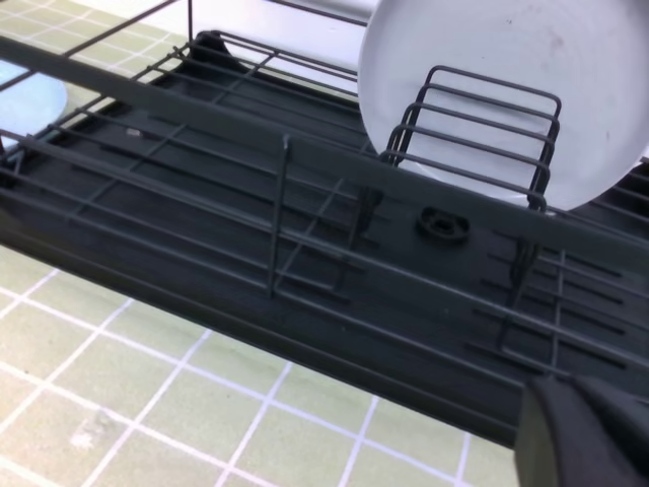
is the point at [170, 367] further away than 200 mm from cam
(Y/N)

Y

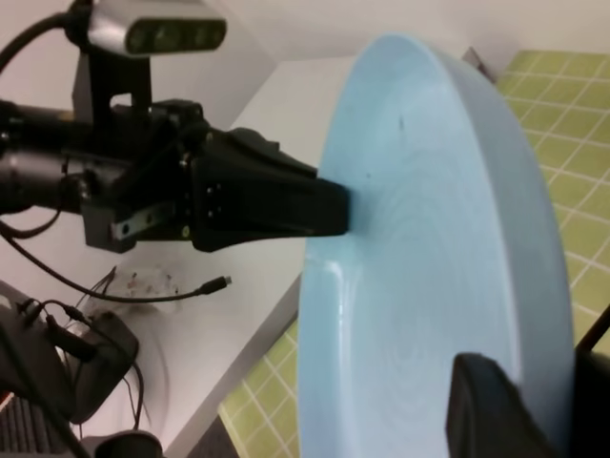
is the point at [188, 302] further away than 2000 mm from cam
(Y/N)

N

